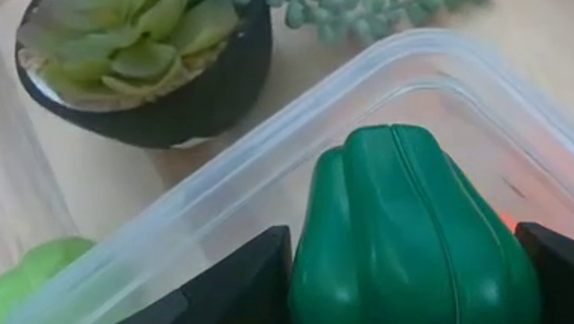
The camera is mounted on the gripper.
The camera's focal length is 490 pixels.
please estimate depth for the surface at (353, 249)
Answer in a sentence.
The depth of the surface at (353, 249) is 85 mm.
Of the surface at (326, 59) and the green toy pepper at (412, 267), which one is farther from the camera? Answer in a sentence.
Comparing the green toy pepper at (412, 267) with the surface at (326, 59), the object at greater depth is the surface at (326, 59).
How far is the surface at (556, 178) from me, looking through this camera? Answer in a sentence.
In camera coordinates, the surface at (556, 178) has a depth of 177 mm.
What's the 3D distance the green toy pepper at (412, 267) to the surface at (404, 189)? Answer in a sentence.
The segment joining the green toy pepper at (412, 267) and the surface at (404, 189) has a length of 16 mm.
Distance of the surface at (216, 204) from the lens? Answer in a sentence.
The surface at (216, 204) lies at roughly 150 mm from the camera.
What is the depth value of the surface at (404, 189)? Answer in a sentence.
From the lens, the surface at (404, 189) is about 89 mm away.
The surface at (217, 53) closer than the surface at (395, 74)? True or false?
False.
What is the distance between the surface at (556, 178) and the surface at (217, 53), measured point to point? Answer in a sentence.
The actual distance between the surface at (556, 178) and the surface at (217, 53) is close to 136 mm.
